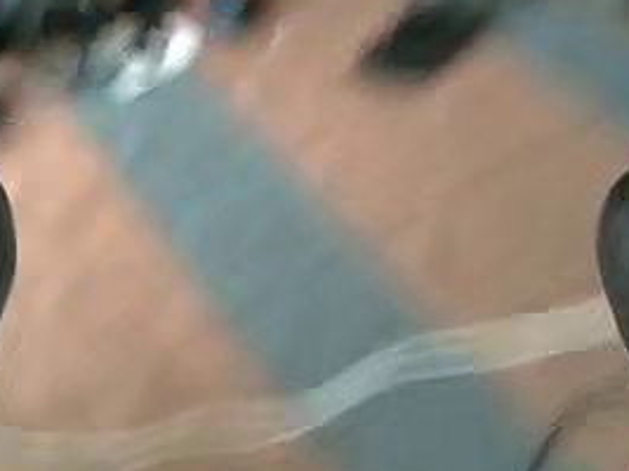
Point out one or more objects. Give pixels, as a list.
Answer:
- white cable (272, 410)

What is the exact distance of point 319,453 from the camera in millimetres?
899

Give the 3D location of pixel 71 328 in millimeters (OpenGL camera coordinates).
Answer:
(-250, -96, -974)

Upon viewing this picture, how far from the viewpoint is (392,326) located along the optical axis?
3.157 ft

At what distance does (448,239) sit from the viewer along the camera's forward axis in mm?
1021

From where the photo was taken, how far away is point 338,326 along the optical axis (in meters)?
0.96

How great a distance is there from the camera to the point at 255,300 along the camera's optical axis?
984 millimetres

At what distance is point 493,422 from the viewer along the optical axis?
0.91m

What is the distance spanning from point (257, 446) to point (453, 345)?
21.4cm

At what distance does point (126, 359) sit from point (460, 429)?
1.081 feet

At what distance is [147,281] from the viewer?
3.299ft

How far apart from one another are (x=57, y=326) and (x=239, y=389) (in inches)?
8.01

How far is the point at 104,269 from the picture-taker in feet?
3.34

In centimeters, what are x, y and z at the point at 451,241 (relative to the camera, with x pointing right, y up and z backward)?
(14.3, -0.6, -101.9)
